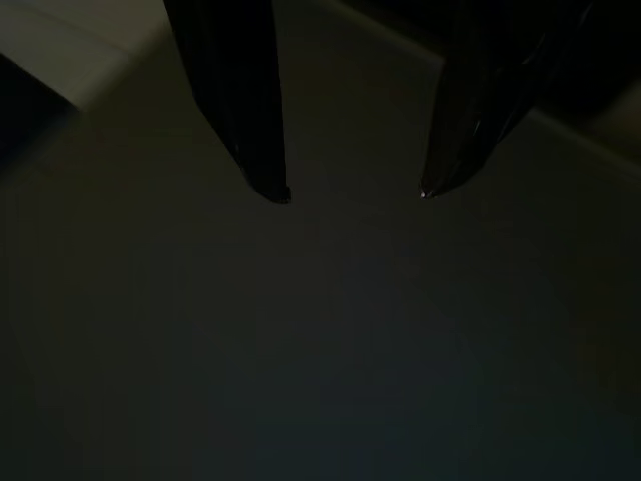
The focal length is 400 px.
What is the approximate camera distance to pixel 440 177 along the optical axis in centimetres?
9.9

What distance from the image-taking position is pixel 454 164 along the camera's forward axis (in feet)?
0.300
